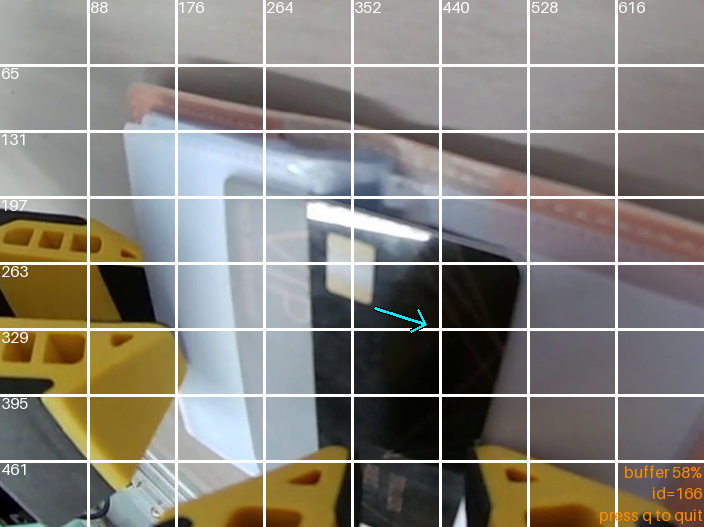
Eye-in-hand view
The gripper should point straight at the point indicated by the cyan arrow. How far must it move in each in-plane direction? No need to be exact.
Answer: left: 0 centimeters, up: 3 centimeters
